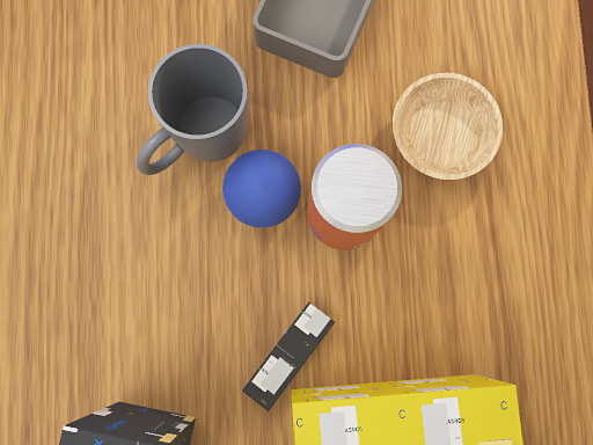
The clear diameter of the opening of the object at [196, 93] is 70 mm.
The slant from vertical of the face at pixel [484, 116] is 33 deg.
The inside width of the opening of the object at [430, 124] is 88 mm.
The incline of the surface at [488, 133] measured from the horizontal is 58 deg.
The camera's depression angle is 81 deg.
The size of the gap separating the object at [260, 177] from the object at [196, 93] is 10 mm.
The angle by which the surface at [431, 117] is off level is 0 deg.
